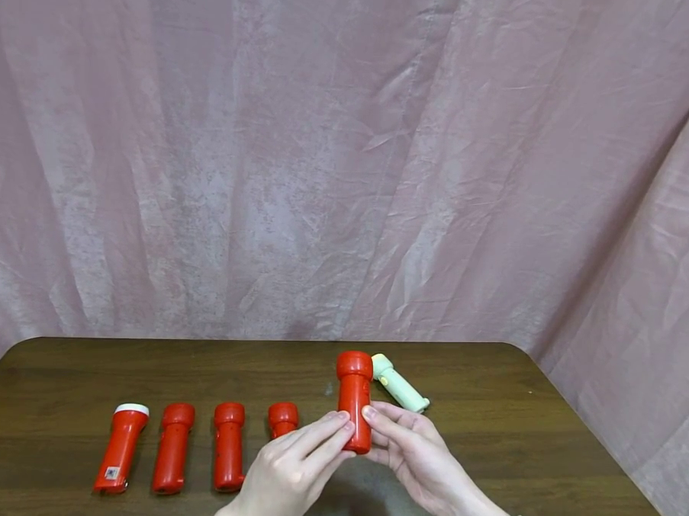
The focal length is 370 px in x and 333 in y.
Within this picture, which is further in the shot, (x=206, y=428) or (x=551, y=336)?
(x=551, y=336)

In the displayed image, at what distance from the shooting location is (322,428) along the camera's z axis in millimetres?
369

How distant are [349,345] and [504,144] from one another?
0.483 meters

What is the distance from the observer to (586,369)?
2.309 feet

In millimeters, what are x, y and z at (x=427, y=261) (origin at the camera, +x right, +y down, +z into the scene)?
(138, 7, 648)

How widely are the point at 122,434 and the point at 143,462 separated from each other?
2.07 inches

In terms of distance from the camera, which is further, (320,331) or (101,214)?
(320,331)

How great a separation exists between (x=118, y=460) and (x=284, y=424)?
0.742ft

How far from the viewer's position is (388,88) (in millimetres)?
459

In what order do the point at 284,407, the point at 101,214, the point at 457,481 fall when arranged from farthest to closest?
the point at 284,407, the point at 101,214, the point at 457,481

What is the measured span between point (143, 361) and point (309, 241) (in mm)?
400

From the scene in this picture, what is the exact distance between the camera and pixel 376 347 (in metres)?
0.775

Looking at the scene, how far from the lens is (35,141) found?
1.350 feet

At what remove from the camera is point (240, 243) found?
0.563 metres

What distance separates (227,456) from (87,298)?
14.72 inches

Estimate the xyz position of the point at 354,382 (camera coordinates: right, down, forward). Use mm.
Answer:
(12, 162, 438)

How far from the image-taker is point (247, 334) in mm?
702

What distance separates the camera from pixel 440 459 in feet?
1.200

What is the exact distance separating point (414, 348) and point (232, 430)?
40.9 centimetres

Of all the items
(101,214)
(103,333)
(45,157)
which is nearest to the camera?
(45,157)

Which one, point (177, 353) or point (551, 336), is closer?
point (177, 353)

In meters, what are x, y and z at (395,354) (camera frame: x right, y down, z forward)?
(0.100, 0.212, 0.751)

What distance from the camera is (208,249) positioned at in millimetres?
557
